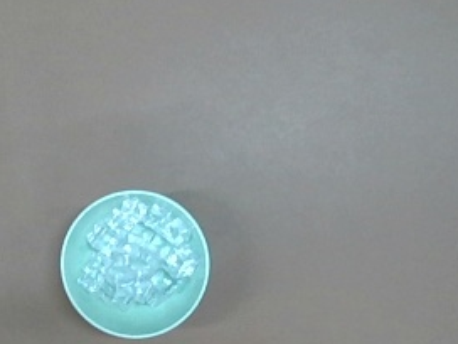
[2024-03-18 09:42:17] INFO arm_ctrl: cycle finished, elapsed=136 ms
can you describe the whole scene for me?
it's a view looking down on a mostly empty greyish-brown surface. a light turquoise bowl sits toward the bottom left, with a heap of shiny, pale, translucent-looking bits inside. the rest of the surface is bare, with a soft patch of glare near the upper middle.
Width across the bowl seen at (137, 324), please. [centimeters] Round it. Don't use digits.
Fourteen centimetres.
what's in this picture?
a round mint-green bowl holding a pile of shiny, clear-looking pieces, sitting on a plain greyish-brown surface.
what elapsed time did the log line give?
the log gave an elapsed time of 136 ms.
